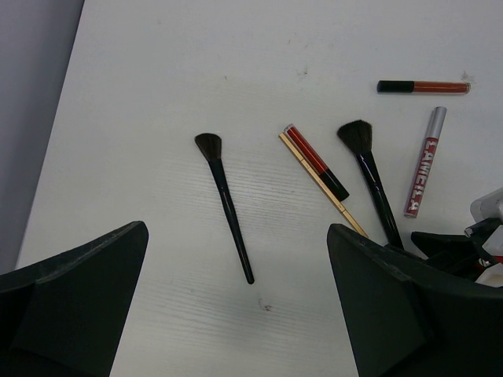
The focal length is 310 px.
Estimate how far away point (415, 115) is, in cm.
35.5
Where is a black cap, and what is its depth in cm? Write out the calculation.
Location: (395, 86)
Edge pixels: (377, 86), (413, 87)
Span in pixels = √((413 − 377)² + (87 − 86)²) = 36 px
True span ≈ 4.0 cm
Distance from the camera = focal length × true span ÷ span in pixels = 310 × 4.0 ÷ 36 = 34.4 cm
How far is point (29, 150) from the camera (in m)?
0.368
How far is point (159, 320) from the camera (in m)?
0.331
